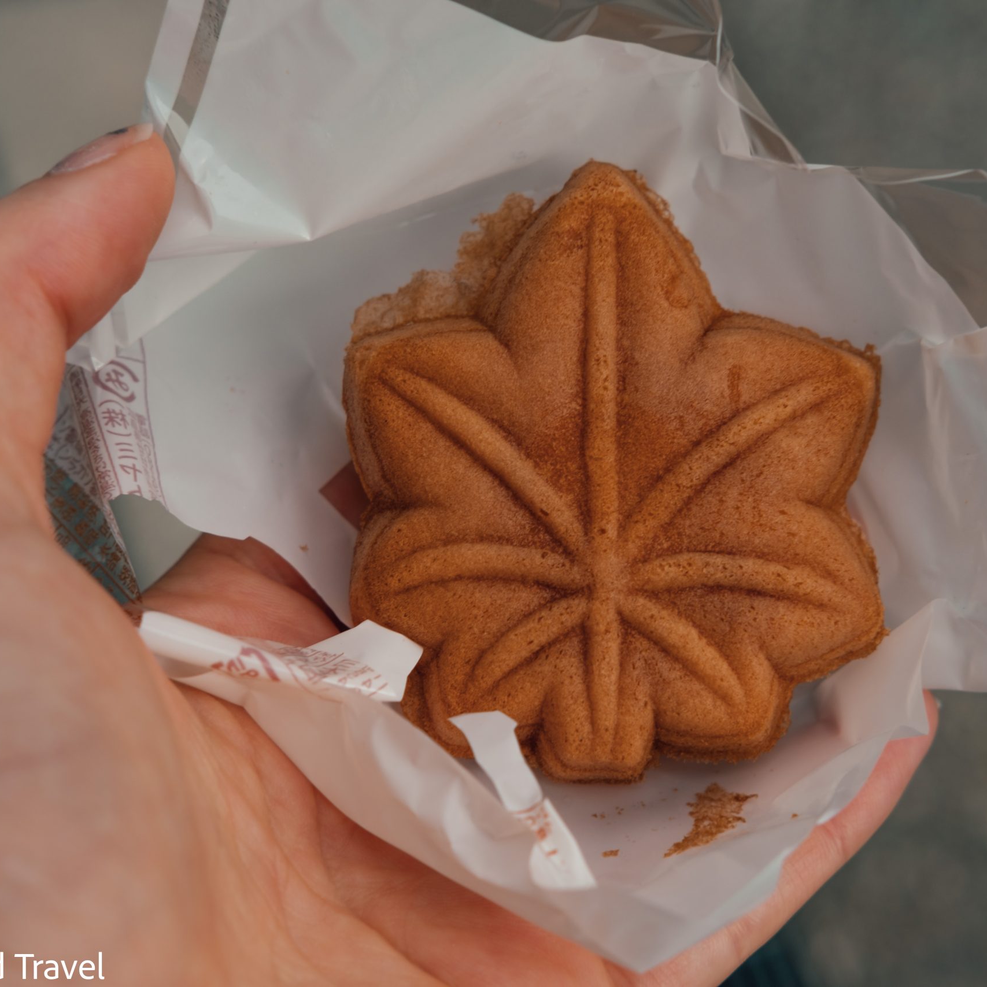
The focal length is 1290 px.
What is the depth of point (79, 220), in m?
0.121
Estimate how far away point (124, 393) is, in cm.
14.7
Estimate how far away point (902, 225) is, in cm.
14.8
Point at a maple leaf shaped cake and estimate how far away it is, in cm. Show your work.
Position in the image: (610, 495)
Edge pixels: (499, 237), (731, 757)
Apparent span = sqrt((731 - 499)^2 + (757 - 237)^2) = 569 px
Physical span: about 6.4 cm
Depth = focal length * physical span / apparent span = 1290 * 6.4 / 569 = 14.5 cm
